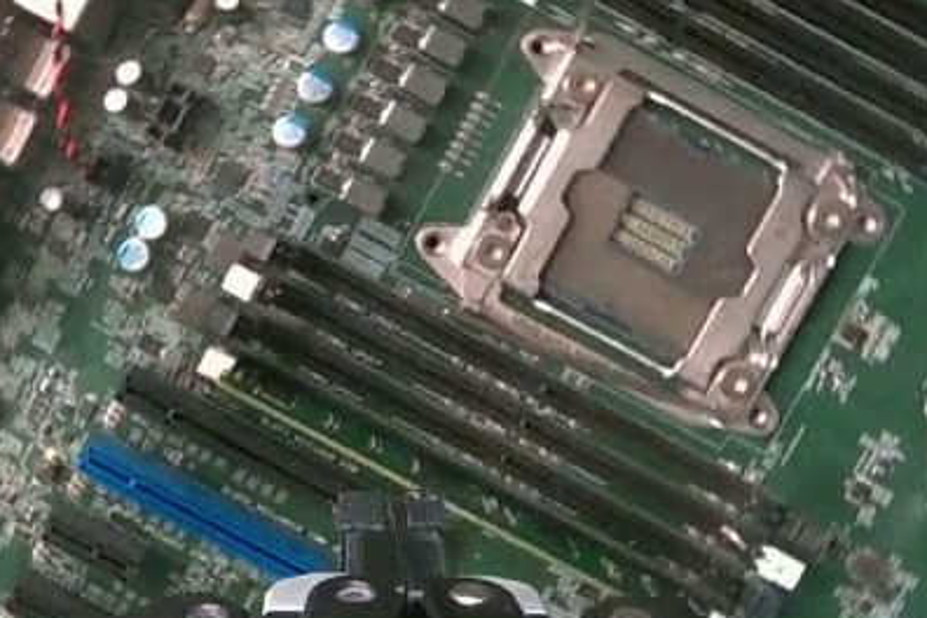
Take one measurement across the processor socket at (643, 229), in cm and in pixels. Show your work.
Actual span ≈ 8.5 cm
Opposite edges: (506, 157), (804, 313)
Apparent span = √((804 - 506)² + (313 - 157)²) = 336 px
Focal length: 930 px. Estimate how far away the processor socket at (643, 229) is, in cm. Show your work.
Depth = focal length · actual span / apparent span = 930 · 8.5 / 336 = 23.5 cm
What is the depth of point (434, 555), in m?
0.125
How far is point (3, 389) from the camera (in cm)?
24.0
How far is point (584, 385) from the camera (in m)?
0.236
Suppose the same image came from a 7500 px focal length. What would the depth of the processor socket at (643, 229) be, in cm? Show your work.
Depth = focal length · actual span / apparent span = 7500 · 8.5 / 336 = 189.7 cm
